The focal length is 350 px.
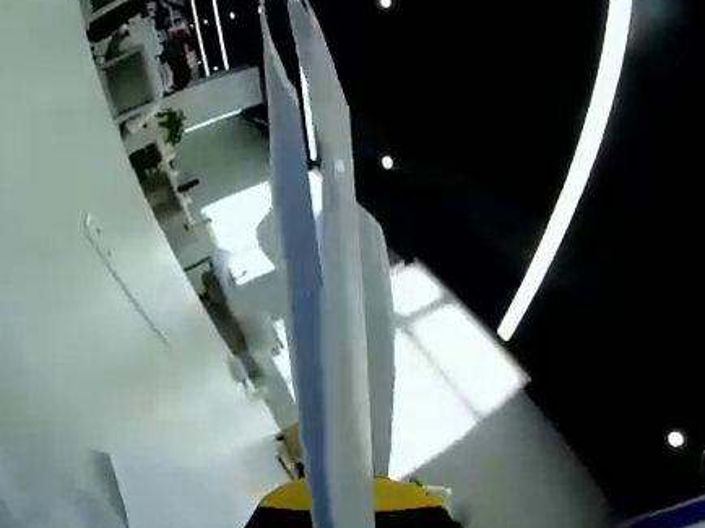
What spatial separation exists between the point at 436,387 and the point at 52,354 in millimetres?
2747

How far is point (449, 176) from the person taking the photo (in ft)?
9.792

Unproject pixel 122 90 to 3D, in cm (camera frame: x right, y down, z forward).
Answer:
(-137.7, -114.0, 156.0)

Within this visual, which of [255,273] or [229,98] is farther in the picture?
[229,98]

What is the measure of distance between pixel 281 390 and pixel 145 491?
2.613 metres

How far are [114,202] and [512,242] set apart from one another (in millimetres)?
2741

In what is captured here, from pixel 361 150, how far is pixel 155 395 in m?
4.051

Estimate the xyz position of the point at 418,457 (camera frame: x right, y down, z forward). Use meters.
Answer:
(0.492, 1.382, 2.166)

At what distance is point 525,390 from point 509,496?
0.931m

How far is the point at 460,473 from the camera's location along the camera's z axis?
203.8 centimetres

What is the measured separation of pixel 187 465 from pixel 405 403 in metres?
2.446

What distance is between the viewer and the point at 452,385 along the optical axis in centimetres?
258.9

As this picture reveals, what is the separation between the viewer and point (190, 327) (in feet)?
2.557

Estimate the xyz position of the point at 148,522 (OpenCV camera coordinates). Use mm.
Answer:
(-147, 177, 158)

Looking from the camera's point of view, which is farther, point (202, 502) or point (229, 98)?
point (229, 98)

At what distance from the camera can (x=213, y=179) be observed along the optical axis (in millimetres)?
5020

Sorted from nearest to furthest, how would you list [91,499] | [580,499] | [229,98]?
[91,499], [580,499], [229,98]

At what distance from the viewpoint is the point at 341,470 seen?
2.24 inches

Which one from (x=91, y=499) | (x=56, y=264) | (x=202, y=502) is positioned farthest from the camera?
(x=202, y=502)

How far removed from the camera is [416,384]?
103.24 inches

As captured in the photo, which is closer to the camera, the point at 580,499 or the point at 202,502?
the point at 202,502

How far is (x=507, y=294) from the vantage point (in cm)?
284.3

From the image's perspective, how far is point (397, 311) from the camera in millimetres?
3181
